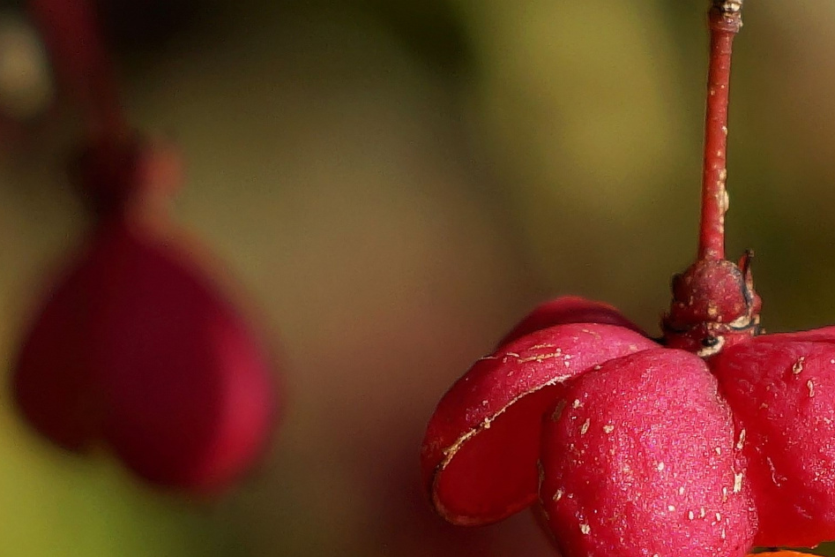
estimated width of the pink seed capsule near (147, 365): 1 cm
